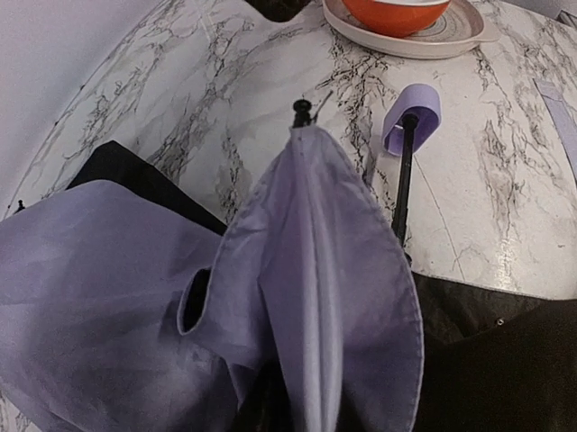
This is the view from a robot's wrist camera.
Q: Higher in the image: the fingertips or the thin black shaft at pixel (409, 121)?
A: The thin black shaft at pixel (409, 121).
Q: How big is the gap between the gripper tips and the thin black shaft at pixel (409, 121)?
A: 15.9 centimetres.
